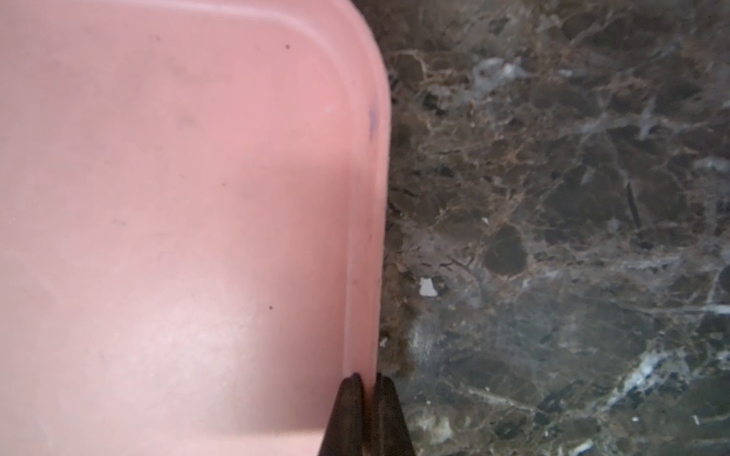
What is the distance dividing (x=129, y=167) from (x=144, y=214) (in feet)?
0.04

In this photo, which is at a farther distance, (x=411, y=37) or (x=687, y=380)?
(x=687, y=380)

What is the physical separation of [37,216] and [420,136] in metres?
0.11

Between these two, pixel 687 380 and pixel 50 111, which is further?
pixel 687 380

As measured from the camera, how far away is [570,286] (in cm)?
10.7

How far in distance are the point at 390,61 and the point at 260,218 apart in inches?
2.37

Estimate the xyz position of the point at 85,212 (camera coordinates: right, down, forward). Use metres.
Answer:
(-0.080, -0.004, 0.081)

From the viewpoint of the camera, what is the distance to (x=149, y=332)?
0.290 feet

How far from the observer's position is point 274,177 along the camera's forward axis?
0.285ft

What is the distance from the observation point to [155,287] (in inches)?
3.41

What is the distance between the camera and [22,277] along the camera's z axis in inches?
3.23

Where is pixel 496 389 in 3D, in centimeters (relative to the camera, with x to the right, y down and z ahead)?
(5.0, 5.8, 11.0)

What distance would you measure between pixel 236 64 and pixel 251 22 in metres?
0.01

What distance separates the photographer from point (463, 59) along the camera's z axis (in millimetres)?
90

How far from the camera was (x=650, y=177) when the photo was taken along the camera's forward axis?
0.339 feet

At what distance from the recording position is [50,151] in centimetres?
7.8

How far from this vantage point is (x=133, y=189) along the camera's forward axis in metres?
0.08

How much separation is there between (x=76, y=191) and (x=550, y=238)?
0.491 ft

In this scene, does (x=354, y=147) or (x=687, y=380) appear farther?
(x=687, y=380)

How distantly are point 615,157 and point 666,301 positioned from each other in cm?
5.9

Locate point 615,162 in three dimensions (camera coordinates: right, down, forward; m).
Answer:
(0.087, -0.021, 0.101)
